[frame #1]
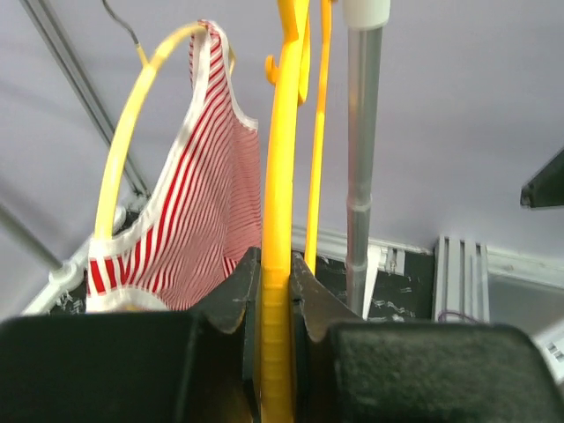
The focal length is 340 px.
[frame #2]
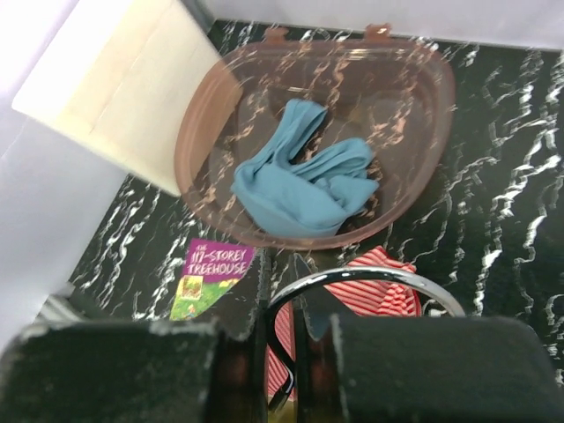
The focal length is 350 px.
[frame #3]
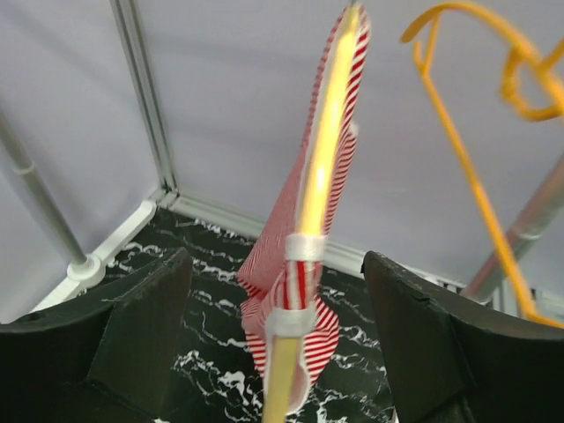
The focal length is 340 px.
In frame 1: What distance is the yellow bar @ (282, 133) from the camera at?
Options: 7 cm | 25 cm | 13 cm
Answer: 13 cm
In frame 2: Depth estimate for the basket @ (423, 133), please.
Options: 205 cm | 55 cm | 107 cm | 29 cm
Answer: 55 cm
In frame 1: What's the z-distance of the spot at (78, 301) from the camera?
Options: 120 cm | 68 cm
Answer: 68 cm
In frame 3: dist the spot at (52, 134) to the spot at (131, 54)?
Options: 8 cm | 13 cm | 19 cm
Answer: 19 cm
